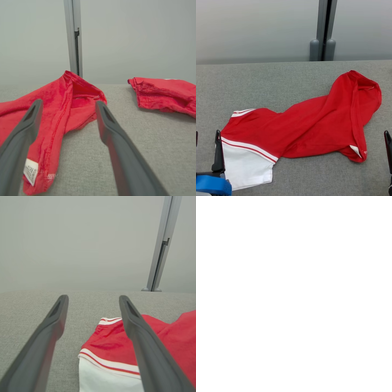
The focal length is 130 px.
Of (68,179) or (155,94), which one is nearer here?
(68,179)

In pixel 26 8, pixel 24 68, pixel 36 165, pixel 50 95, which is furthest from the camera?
pixel 24 68

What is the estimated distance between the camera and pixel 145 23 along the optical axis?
598 millimetres

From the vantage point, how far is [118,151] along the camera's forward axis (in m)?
0.070

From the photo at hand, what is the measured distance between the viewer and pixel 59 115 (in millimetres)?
249

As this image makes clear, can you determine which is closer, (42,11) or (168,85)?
(168,85)

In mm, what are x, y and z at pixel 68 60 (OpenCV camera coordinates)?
(-152, -197, 679)

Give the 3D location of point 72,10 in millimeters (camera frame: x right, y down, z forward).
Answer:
(-109, -388, 568)

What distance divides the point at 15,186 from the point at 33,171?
0.399 feet

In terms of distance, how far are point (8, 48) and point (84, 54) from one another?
1.356ft

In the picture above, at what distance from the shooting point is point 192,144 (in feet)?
0.820

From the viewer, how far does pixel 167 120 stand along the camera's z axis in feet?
0.968

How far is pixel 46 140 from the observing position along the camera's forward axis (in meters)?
0.198

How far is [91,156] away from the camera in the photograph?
0.210 meters

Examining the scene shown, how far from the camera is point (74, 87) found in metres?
0.320

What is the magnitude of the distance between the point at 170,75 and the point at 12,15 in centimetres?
81.8

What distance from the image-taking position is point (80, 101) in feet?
1.040

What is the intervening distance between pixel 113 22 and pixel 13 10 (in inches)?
18.37

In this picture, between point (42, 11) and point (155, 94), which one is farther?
point (42, 11)

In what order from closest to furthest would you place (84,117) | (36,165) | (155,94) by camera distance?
1. (36,165)
2. (84,117)
3. (155,94)

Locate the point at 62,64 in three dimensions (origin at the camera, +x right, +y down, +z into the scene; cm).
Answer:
(-18.9, -18.0, 68.8)

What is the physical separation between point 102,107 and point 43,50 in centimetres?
66.4

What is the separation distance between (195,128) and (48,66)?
649mm
